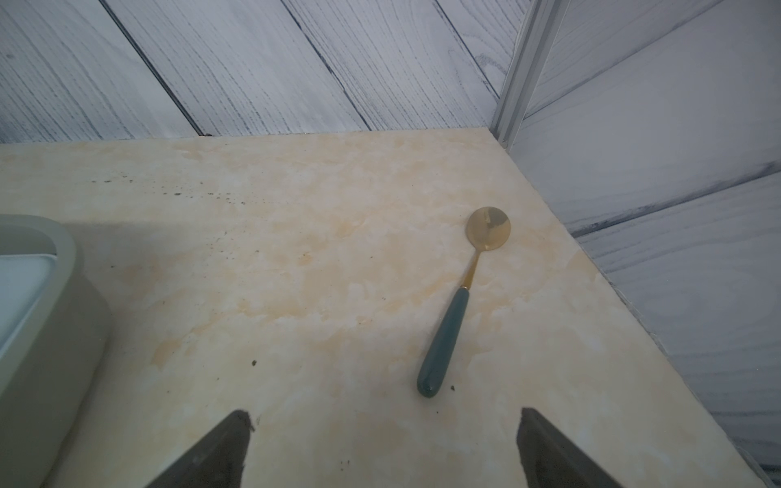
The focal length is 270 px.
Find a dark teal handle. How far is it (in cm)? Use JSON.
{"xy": [440, 349], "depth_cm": 18.5}
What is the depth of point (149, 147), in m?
0.330
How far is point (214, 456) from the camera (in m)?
0.073
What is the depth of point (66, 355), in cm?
15.2
